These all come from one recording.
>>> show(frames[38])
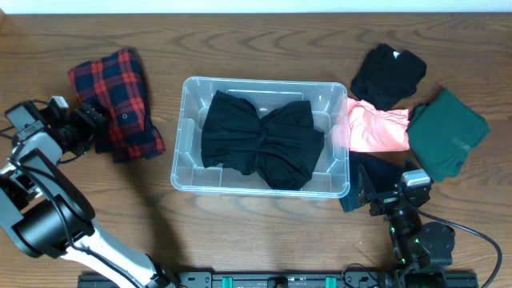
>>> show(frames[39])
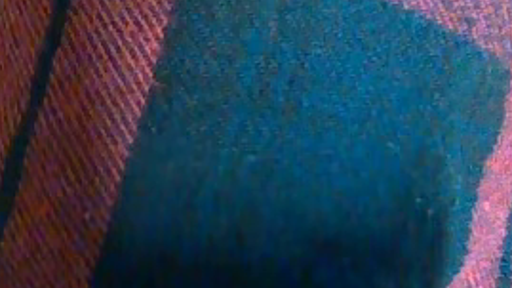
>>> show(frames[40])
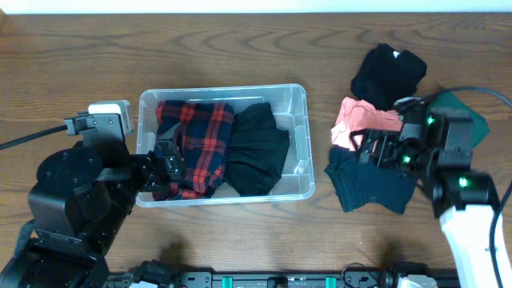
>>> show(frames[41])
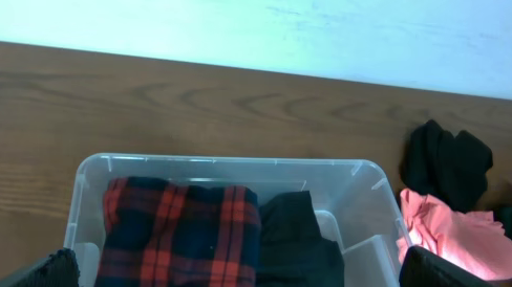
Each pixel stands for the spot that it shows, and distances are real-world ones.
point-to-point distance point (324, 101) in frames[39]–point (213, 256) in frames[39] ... 1 inch
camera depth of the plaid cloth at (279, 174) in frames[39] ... 3 inches
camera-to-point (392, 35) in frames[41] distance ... 28 inches
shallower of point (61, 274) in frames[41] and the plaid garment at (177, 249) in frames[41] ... point (61, 274) in frames[41]
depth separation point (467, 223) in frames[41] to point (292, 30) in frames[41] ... 3 inches
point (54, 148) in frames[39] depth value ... 3 inches
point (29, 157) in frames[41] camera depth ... 19 inches
